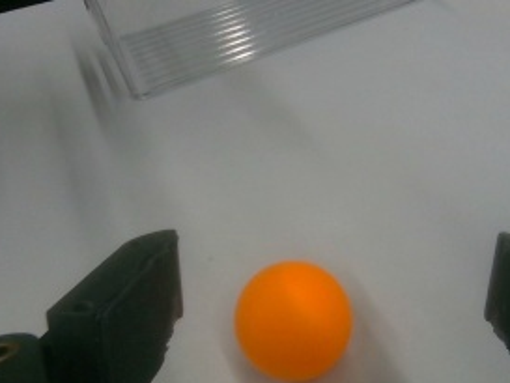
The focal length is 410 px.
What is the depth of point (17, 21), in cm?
35.5
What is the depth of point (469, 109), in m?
0.235
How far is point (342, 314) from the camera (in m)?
0.133
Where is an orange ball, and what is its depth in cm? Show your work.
Position in the image: (292, 320)
Endpoints: (294, 262), (294, 380)
Span in pixels = 380 - 262 = 118 px
Physical span ≈ 3.8 cm
Depth = focal length · physical span / span in pixels = 410 · 3.8 / 118 = 13.2 cm
